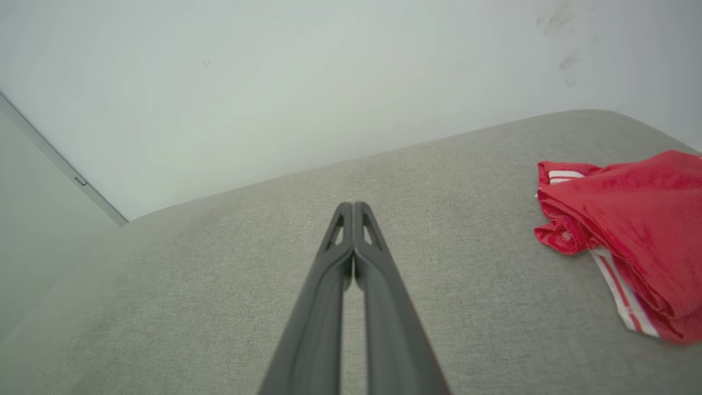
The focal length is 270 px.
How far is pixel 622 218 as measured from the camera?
0.195m

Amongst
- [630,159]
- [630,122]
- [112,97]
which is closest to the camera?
[630,159]

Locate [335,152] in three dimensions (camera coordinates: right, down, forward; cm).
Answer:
(-3.7, -11.2, 72.1)

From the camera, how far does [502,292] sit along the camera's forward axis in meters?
0.222

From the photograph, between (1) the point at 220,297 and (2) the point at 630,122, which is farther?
(2) the point at 630,122

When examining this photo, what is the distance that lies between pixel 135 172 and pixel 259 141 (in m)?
0.475

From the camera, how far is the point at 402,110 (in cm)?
63.8

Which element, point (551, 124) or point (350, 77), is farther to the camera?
point (350, 77)

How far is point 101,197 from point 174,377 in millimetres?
1013

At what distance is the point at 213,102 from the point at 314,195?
1.458ft

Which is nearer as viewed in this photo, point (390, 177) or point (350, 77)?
point (390, 177)

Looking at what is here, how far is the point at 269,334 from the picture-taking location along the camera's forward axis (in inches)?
10.18

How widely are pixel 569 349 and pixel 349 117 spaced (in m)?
0.589

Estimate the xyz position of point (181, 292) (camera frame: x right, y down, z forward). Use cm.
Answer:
(-22.0, 12.9, 34.5)

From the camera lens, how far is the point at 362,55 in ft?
1.904

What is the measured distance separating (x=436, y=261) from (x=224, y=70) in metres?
0.642

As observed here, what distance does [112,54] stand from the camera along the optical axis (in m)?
0.636

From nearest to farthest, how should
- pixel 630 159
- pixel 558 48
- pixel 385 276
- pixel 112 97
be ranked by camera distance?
pixel 385 276 → pixel 630 159 → pixel 558 48 → pixel 112 97

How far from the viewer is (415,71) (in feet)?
1.925

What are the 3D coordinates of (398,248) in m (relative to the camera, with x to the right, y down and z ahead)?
(0.053, 0.059, 0.289)

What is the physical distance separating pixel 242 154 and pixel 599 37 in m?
0.867

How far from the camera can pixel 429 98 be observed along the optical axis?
61.6 centimetres

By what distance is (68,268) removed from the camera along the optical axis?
2.646 ft
